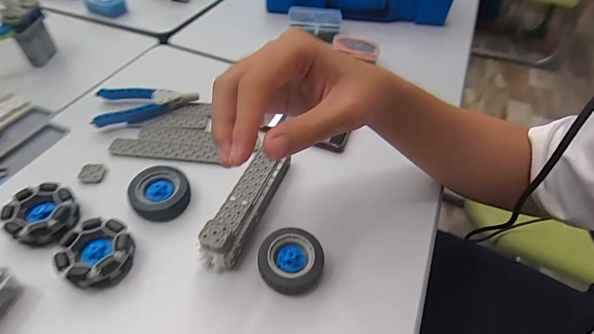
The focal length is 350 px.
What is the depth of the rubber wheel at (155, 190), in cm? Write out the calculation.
Opposite edges: (127, 193), (191, 193)
Actual size parallel to the image plane ≈ 6.7 cm
Size in pixels = 191 − 127 = 64 px
Depth = focal length × actual size / size in pixels = 350 × 6.7 / 64 = 36.6 cm
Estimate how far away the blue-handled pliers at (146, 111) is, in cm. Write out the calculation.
Opposite edges: (97, 96), (198, 94)
Actual size parallel to the image plane ≈ 13.7 cm
Size in pixels = √((198 − 97)² + (96 − 94)²) = 101 px
Depth = focal length × actual size / size in pixels = 350 × 13.7 / 101 = 47.5 cm
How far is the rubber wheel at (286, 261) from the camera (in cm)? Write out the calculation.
Opposite edges: (290, 227), (290, 296)
Actual size parallel to the image plane ≈ 6.4 cm
Size in pixels = 296 − 227 = 69 px
Depth = focal length × actual size / size in pixels = 350 × 6.4 / 69 = 32.5 cm
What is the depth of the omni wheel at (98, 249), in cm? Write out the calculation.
Opposite edges: (53, 255), (134, 255)
Actual size parallel to the image plane ≈ 7.4 cm
Size in pixels = 134 − 53 = 81 px
Depth = focal length × actual size / size in pixels = 350 × 7.4 / 81 = 32.0 cm
